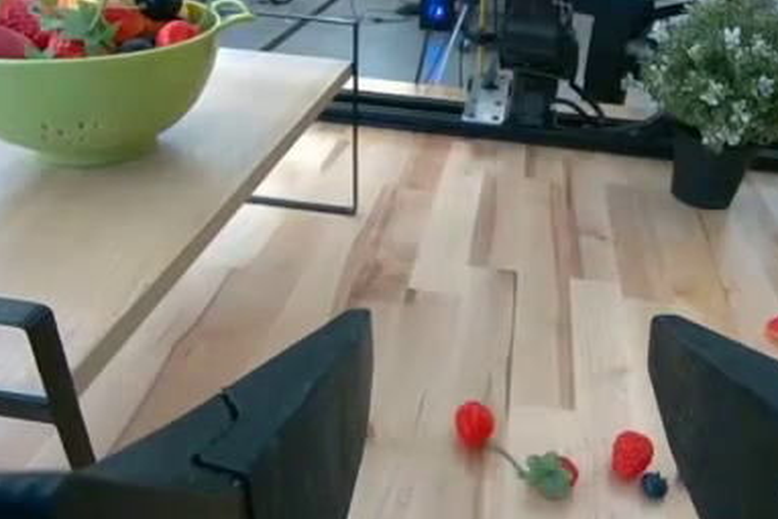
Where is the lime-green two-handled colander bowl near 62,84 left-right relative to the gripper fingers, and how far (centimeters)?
19 cm to the left, approximately.
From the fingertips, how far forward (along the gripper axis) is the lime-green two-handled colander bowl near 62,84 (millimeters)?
Around 201 mm to go.
